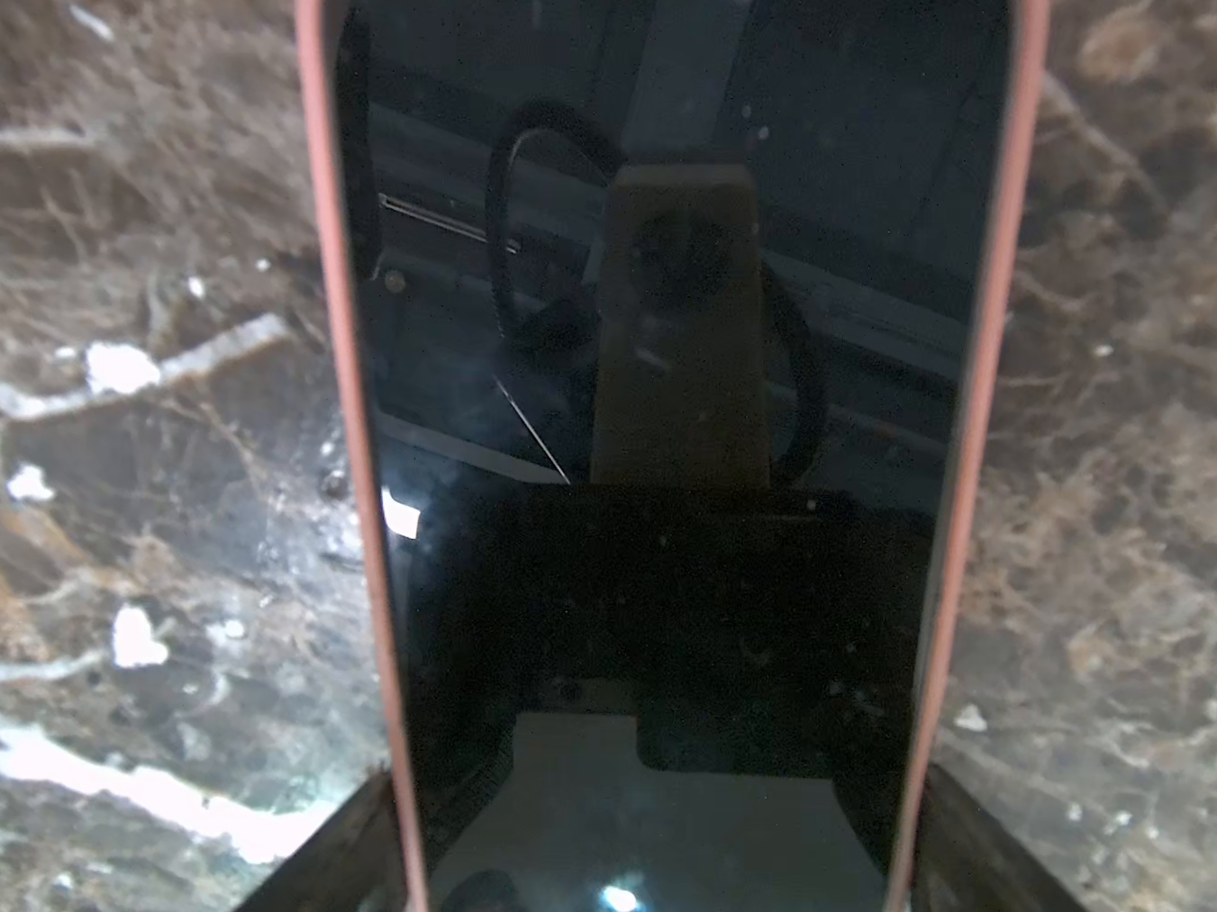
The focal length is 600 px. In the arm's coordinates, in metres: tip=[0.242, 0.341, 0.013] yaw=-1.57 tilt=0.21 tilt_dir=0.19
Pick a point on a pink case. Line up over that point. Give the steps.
Pink case: at (1000, 295)
Going straight down, the gripper lands at: (658, 802)
Gap right in the picture ~ 0.041 m
Gap up in the picture ~ 0.073 m
Picture right, in the arm's axes = (cos(yaw), sin(yaw)) = (cos(-1.57), sin(-1.57)) = (0.001, -1.000)
Picture up, in the arm's axes = (-sin(yaw), cos(yaw)) = (1.000, 0.001)
Move = gap right * picture right + gap up * picture up = 0.041 * (0.001, -1.000) + 0.073 * (1.000, 0.001) = (0.073, -0.041) m
New position = tip + move = (0.242, 0.341) + (0.073, -0.041) = (0.315, 0.300) m
Length of the move = sqrt(0.073**2 + (-0.041)**2) = 0.084 m
Lined up before moving (within 0.02 m)? 0.084 >= 0.02, so no
